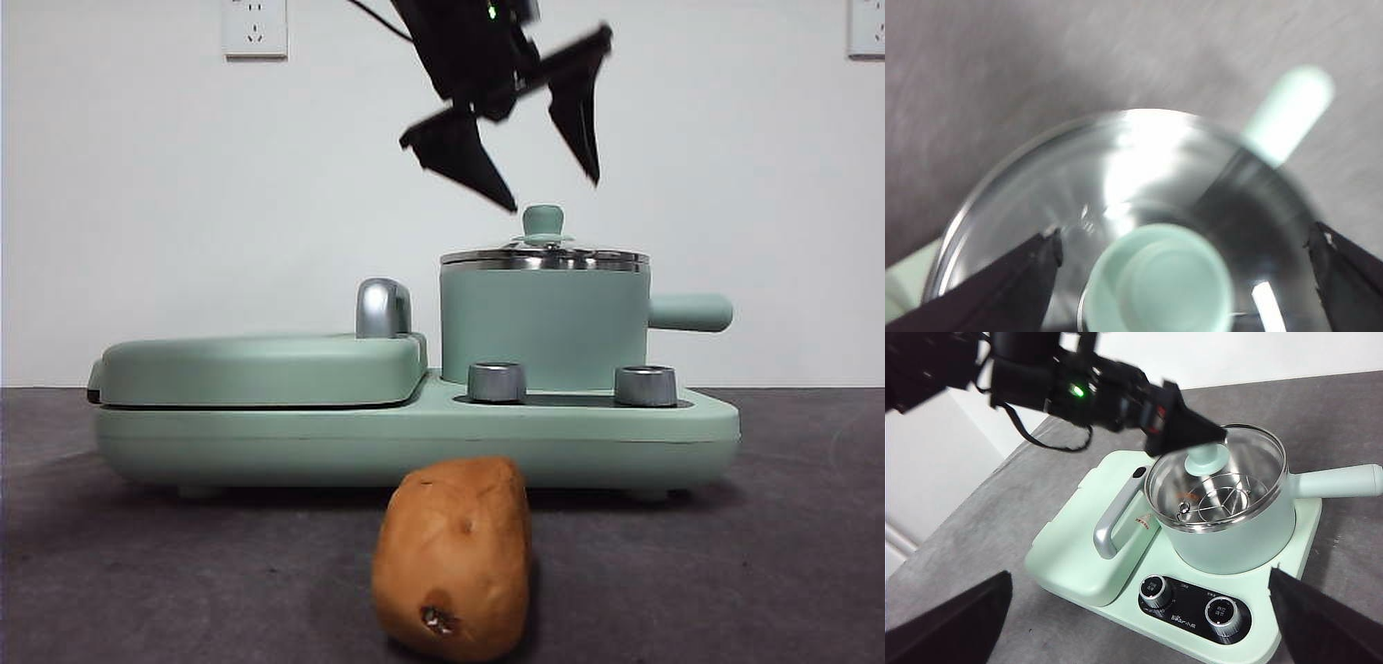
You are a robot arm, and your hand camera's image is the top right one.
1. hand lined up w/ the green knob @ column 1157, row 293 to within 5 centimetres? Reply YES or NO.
YES.
